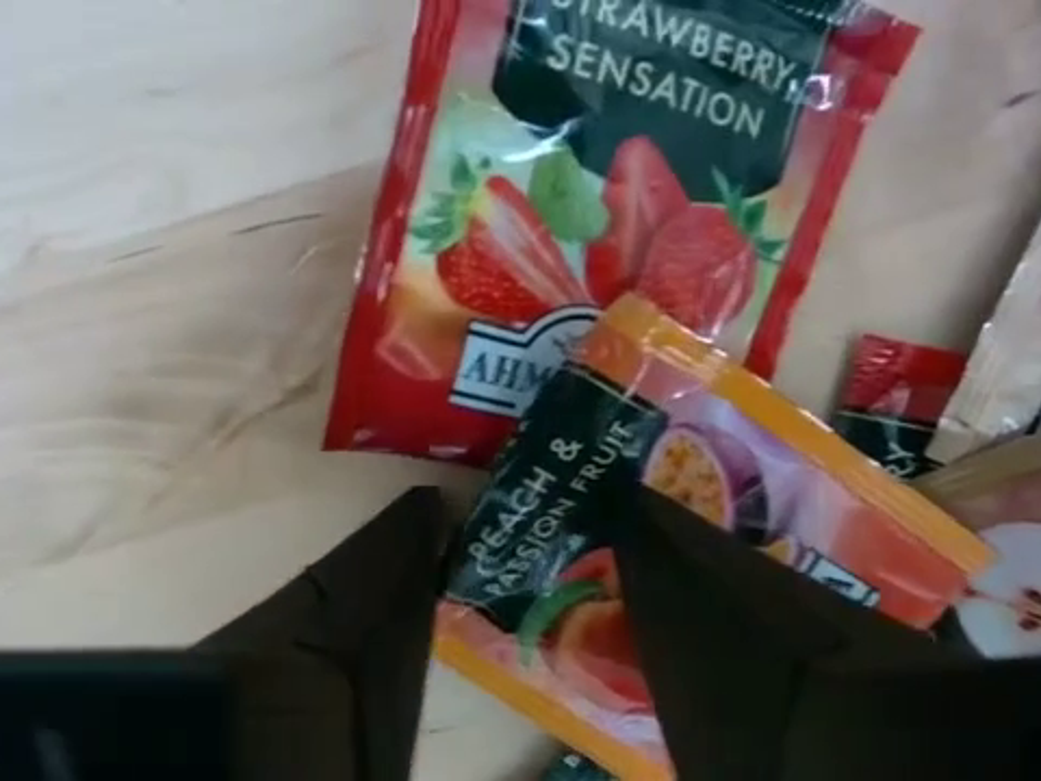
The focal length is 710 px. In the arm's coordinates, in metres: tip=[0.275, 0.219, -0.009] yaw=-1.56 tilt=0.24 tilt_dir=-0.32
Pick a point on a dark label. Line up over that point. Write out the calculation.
Dark label: pixel (534, 532)
Spot straight below the gripper: (533, 519)
Error right in the image ≈ -0.002 m
Error up in the image ≈ 0.002 m
Image right, in the arm's axes = (cos(yaw), sin(yaw)) = (cos(-1.56), sin(-1.56)) = (0.011, -1.000)
Image up, in the arm's axes = (-sin(yaw), cos(yaw)) = (1.000, 0.011)
Move = error right × image right + error up × image up = -0.002 × (0.011, -1.000) + 0.002 × (1.000, 0.011) = (0.002, 0.002) m
Goal = tip + move = (0.275, 0.219) + (0.002, 0.002) = (0.277, 0.221) m
Distance to move = √(0.002² + 0.002²) = 0.003 m
Lined up already (within 0.02 m)? 0.003 < 0.02, so yes
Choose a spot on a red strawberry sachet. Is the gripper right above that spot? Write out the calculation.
Red strawberry sachet: pixel (614, 196)
Spot straight below the gripper: (533, 519)
Error right in the image ≈ 0.009 m
Error up in the image ≈ 0.048 m
Image right, in the arm's axes = (cos(yaw), sin(yaw)) = (cos(-1.56), sin(-1.56)) = (0.011, -1.000)
Image up, in the arm's axes = (-sin(yaw), cos(yaw)) = (1.000, 0.011)
Move = error right × image right + error up × image up = 0.009 × (0.011, -1.000) + 0.048 × (1.000, 0.011) = (0.048, -0.008) m
Goal = tip + move = (0.275, 0.219) + (0.048, -0.008) = (0.323, 0.211) m
Distance to move = √(0.048² + (-0.008)²) = 0.049 m
Lined up (within 0.02 m)? 0.049 ≥ 0.02, so no
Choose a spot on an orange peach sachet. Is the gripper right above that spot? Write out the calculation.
Orange peach sachet: pixel (682, 469)
Spot straight below the gripper: (533, 519)
Error right in the image ≈ 0.018 m
Error up in the image ≈ 0.011 m
Image right, in the arm's axes = (cos(yaw), sin(yaw)) = (cos(-1.56), sin(-1.56)) = (0.011, -1.000)
Image up, in the arm's axes = (-sin(yaw), cos(yaw)) = (1.000, 0.011)
Move = error right × image right + error up × image up = 0.018 × (0.011, -1.000) + 0.011 × (1.000, 0.011) = (0.011, -0.018) m
Goal = tip + move = (0.275, 0.219) + (0.011, -0.018) = (0.286, 0.201) m
Distance to move = √(0.011² + (-0.018)²) = 0.021 m
Lined up (within 0.02 m)? 0.021 ≥ 0.02, so no
